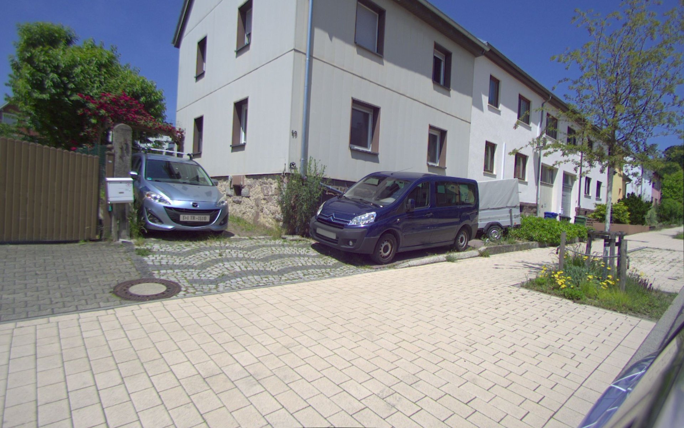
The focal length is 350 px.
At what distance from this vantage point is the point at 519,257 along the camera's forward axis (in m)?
9.31

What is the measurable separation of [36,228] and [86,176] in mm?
1034

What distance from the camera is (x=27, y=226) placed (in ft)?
17.9

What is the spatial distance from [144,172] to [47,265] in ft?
9.85

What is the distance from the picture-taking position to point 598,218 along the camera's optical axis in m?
24.3

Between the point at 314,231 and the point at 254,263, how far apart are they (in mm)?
1811

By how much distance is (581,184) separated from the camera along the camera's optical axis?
24746 mm

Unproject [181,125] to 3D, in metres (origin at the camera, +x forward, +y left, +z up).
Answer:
(14.41, 6.37, 3.33)

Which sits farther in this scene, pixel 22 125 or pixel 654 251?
pixel 22 125

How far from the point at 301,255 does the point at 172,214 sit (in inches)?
99.6

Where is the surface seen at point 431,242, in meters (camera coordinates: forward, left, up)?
(8.24, -2.18, -0.74)

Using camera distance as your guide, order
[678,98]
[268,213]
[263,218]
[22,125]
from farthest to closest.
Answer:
1. [22,125]
2. [268,213]
3. [263,218]
4. [678,98]

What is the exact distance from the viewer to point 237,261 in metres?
6.06

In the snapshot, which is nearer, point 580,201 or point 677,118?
point 677,118

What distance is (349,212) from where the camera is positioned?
717cm

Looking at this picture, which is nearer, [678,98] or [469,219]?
[678,98]

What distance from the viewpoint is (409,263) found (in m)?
7.43

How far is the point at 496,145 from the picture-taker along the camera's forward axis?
633 inches

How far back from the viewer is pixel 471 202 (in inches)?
360

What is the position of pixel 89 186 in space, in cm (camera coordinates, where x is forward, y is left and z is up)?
(594, 416, 38)

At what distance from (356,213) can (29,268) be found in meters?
5.05

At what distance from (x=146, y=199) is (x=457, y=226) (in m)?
6.91

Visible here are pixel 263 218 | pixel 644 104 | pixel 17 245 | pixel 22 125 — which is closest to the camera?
pixel 17 245
